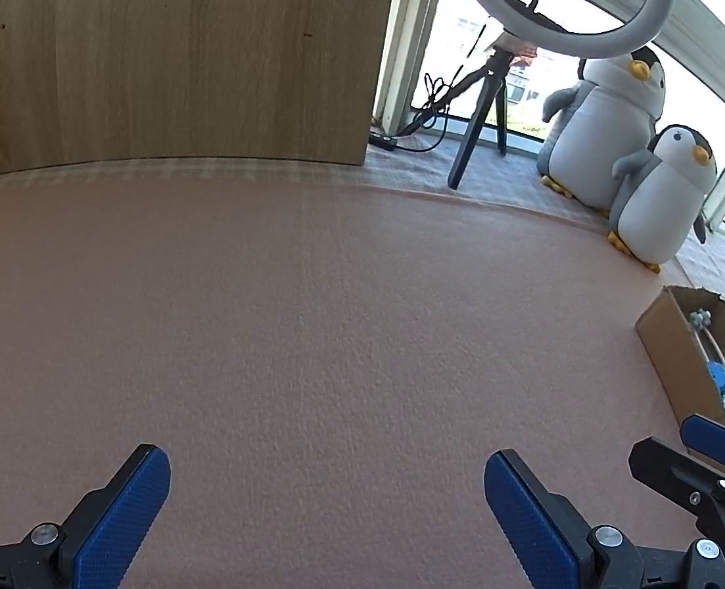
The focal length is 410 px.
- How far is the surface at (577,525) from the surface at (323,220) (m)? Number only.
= 0.350
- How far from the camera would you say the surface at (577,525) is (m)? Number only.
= 0.069
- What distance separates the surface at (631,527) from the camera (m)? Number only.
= 0.226
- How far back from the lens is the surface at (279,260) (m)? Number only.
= 0.338
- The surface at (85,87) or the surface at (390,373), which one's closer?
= surface at (390,373)
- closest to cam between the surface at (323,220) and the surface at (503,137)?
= surface at (323,220)
